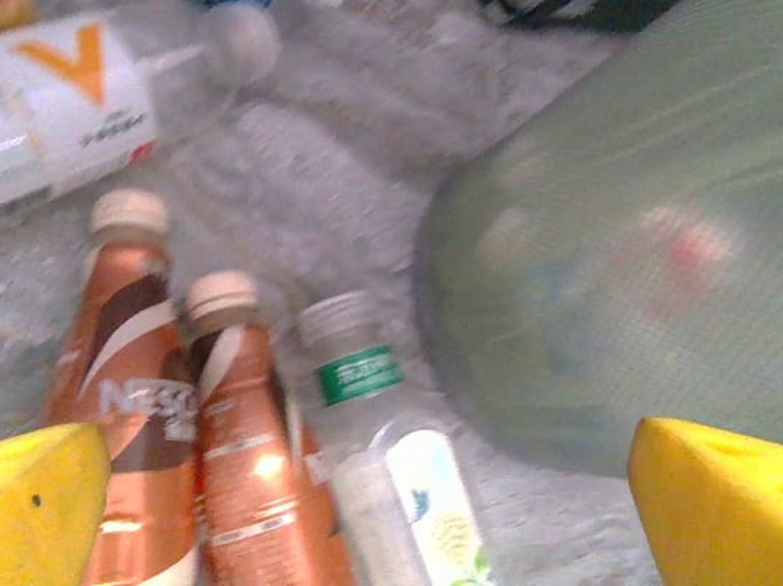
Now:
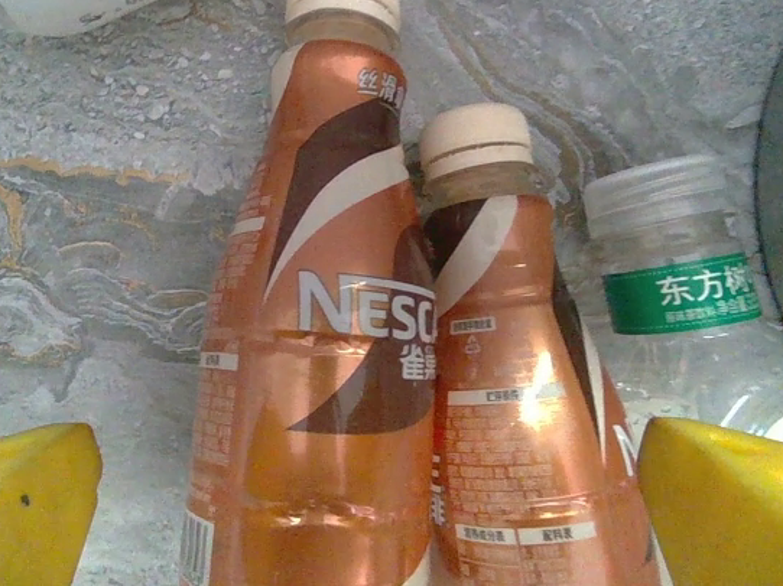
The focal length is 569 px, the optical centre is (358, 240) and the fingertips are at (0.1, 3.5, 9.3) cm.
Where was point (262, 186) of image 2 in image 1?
[77, 332]
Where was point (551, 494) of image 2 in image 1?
[265, 501]
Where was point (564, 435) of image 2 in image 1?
[273, 465]
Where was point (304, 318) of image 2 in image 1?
[103, 407]
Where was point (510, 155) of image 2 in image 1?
[239, 301]
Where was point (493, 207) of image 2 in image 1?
[229, 333]
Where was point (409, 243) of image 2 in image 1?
[172, 357]
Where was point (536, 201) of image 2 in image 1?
[256, 328]
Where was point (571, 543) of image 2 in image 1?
[278, 528]
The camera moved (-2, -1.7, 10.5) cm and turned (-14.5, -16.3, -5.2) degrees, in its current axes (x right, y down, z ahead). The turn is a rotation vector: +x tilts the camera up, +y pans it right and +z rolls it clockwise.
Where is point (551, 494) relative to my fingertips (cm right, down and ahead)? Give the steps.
Match in image 1: (265, 501)
Lens distortion: small
Without the rotation = (265, 501) rotated by (14.5, 16.3, 5.2) degrees = (414, 338)
Parallax in y = 338 - 494 = -156 px
Pixels from centre = 338 - 240 = 98 px
Depth = (focal length * move down - pixels from centre * move ahead) / parallax = (569 * (-1.7) - 98 * 10.5) / (-156) = (-967.3 - 1029) / (-156) = -1996.3 / (-156) = 12.8 cm
Right of the camera = (x - centre x) * depth / focal length = (551 - 358) * 12.8 / 569 = 4.3 cm
Down from the camera = (y - centre y) * depth / focal length = (494 - 240) * 12.8 / 569 = 5.7 cm
From the fingertips = (right, down, depth) - fingertips = (4.3, 5.7, 12.8) - (0.1, 3.5, 9.3) = (4.2, 2.2, 3.5) cm
If I closed now, would that point be between the fingertips? no
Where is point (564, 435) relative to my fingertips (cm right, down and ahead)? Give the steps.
Match in image 1: (273, 465)
Lens distortion: small
Without the rotation = (273, 465) rotated by (14.5, 16.3, 5.2) degrees = (424, 308)
Parallax in x = 424 - 564 = -140 px
Pixels from centre = 424 - 358 = 66 px
Depth = (focal length * move right - pixels from centre * move ahead) / parallax = (569 * (-2) - 66 * 10.5) / (-140) = (-1138 - 693) / (-140) = -1831 / (-140) = 13.1 cm
Right of the camera = (x - centre x) * depth / focal length = (564 - 358) * 13.1 / 569 = 4.7 cm
Down from the camera = (y - centre y) * depth / focal length = (435 - 240) * 13.1 / 569 = 4.5 cm
From the fingertips = (right, down, depth) - fingertips = (4.7, 4.5, 13.1) - (0.1, 3.5, 9.3) = (4.6, 1.0, 3.8) cm
If I closed now, would that point be between the fingertips? no
